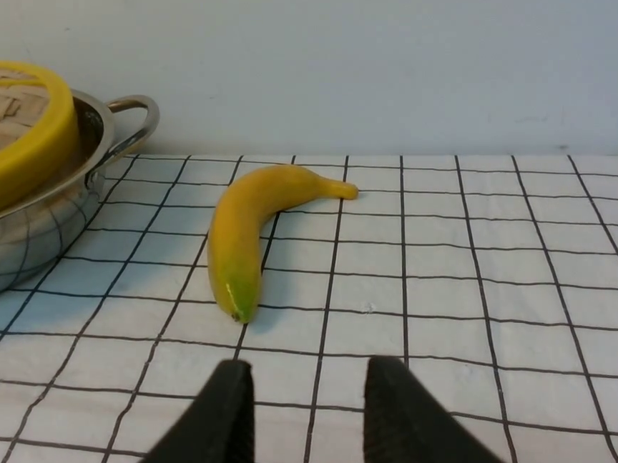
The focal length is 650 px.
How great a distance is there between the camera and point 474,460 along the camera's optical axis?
8.1 cm

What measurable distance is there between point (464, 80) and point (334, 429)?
0.343m

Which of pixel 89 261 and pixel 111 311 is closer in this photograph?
pixel 111 311

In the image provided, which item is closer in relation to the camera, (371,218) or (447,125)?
(371,218)

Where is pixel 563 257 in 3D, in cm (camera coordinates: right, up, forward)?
(17.4, -1.8, 45.0)

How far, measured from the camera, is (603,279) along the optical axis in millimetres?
427

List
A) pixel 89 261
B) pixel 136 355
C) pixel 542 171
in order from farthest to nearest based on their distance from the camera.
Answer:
1. pixel 542 171
2. pixel 89 261
3. pixel 136 355

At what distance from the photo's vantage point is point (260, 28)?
0.542m

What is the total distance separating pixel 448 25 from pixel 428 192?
0.135 metres

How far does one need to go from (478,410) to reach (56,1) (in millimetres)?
461

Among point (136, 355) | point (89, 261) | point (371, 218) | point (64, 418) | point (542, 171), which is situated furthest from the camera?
point (542, 171)

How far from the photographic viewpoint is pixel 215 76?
0.568m

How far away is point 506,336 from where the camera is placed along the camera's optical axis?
1.257 ft

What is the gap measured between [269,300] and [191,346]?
62 mm

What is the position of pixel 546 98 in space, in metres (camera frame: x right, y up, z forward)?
(0.201, 0.112, 0.560)

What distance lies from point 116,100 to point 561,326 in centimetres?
41.5

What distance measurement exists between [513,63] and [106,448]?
0.428 metres

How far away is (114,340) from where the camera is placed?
0.388 m

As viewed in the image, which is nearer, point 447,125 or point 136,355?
point 136,355

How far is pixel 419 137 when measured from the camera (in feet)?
1.927

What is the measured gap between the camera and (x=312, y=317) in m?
0.404

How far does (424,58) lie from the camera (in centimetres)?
54.7

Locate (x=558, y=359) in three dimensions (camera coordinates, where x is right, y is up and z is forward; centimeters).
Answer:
(13.9, -7.1, 36.7)
